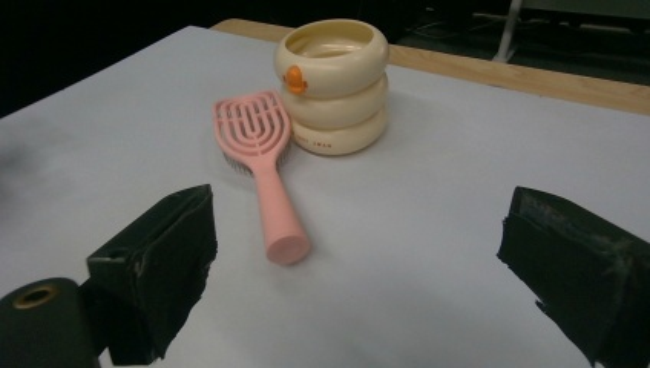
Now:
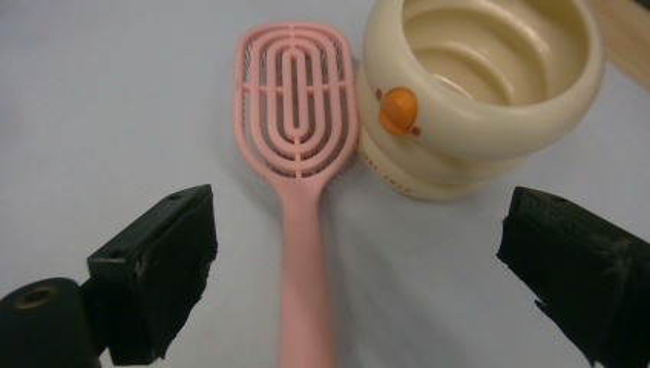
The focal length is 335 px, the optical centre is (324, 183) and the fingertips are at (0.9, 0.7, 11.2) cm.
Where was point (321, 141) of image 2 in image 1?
[269, 135]
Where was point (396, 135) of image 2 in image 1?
[299, 96]
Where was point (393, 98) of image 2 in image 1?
[289, 73]
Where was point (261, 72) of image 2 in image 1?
[228, 114]
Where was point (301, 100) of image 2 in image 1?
[254, 121]
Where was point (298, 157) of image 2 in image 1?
[257, 144]
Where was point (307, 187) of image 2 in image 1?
[266, 158]
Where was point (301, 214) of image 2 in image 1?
[267, 174]
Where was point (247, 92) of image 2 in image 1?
[221, 123]
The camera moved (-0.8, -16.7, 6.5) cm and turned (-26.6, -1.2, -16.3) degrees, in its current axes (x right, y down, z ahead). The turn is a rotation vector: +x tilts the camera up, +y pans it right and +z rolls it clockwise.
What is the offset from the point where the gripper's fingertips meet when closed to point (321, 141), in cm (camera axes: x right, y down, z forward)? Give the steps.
In image 1: (269, 135)
Lens distortion: small
Corrected for the turn = (269, 135) rotated by (26.6, 1.2, 16.3) degrees = (310, -64)
Parallax in y = -64 − 141 = -205 px
Pixels from centre = -64 − 183 = -247 px
Depth = (focal length × move down − pixels from centre × move ahead) ÷ parallax = (335 × (-16.7) − (-247) × 6.5) ÷ (-205) = (-5594.5 − (-1605.5)) ÷ (-205) = -3989 ÷ (-205) = 19.5 cm
Right of the camera = (x − centre x) × depth ÷ focal length = (321 − 324) × 19.5 ÷ 335 = -0.2 cm
Down from the camera = (y − centre y) × depth ÷ focal length = (141 − 183) × 19.5 ÷ 335 = -2.4 cm
Offset = (right, down, depth) − fingertips = (-0.2, -2.4, 19.5) − (0.9, 0.7, 11.2) = (-1.1, -3.1, 8.3) cm
Between the fingers? no
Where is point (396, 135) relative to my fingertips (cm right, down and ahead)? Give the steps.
In image 1: (299, 96)
Lens distortion: small
Corrected for the turn = (299, 96) rotated by (26.6, 1.2, 16.3) degrees = (359, -111)
Parallax in y = -111 − 135 = -246 px
Pixels from centre = -111 − 183 = -294 px
Depth = (focal length × move down − pixels from centre × move ahead) ÷ parallax = (335 × (-16.7) − (-294) × 6.5) ÷ (-246) = (-5594.5 − (-1911)) ÷ (-246) = -3683.5 ÷ (-246) = 15.0 cm
Right of the camera = (x − centre x) × depth ÷ focal length = (396 − 324) × 15.0 ÷ 335 = 3.2 cm
Down from the camera = (y − centre y) × depth ÷ focal length = (135 − 183) × 15.0 ÷ 335 = -2.1 cm
Offset = (right, down, depth) − fingertips = (3.2, -2.1, 15.0) − (0.9, 0.7, 11.2) = (2.3, -2.8, 3.8) cm
Between the fingers? no
